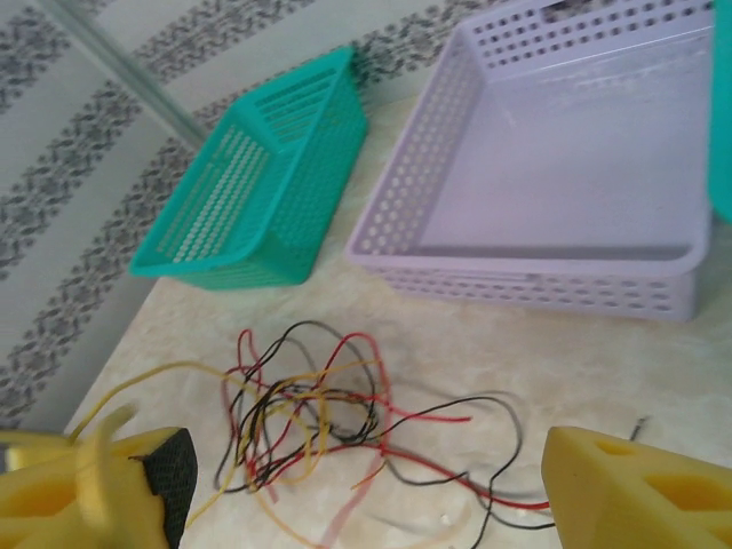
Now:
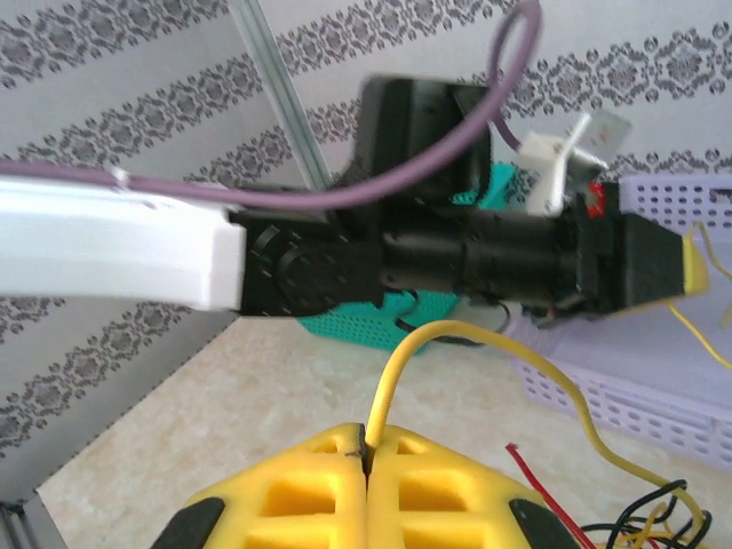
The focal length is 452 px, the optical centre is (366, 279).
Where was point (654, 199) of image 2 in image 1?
[494, 38]
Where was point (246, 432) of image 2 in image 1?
[169, 409]
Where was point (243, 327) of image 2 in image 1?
[153, 304]
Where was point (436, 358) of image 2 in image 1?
[321, 279]
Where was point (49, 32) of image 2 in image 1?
out of view
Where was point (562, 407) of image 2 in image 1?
[427, 294]
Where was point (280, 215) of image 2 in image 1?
moved
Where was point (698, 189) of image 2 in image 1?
[530, 13]
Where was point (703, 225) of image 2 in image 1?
[548, 52]
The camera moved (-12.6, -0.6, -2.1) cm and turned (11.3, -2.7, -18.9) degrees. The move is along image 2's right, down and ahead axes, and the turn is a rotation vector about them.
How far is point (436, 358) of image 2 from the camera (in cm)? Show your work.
Same point in image 1: (321, 279)
Lens distortion: small
Without the rotation = (321, 279) rotated by (-11.3, 2.7, 18.9) degrees = (329, 356)
Shift in x = 329 - 436 = -107 px
Pixels from centre = 329 - 366 = -37 px
Depth = (focal length · move right - pixels from centre · move ahead) / shift = (452 · (-12.6) - (-37) · (-2.1)) / (-107) = (-5695.2 - 77.7) / (-107) = -5772.9 / (-107) = 54.0 cm
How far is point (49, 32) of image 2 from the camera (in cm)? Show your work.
Same point in image 1: out of view, so can't triangulate
Depth by eye ≈ 59.5 cm
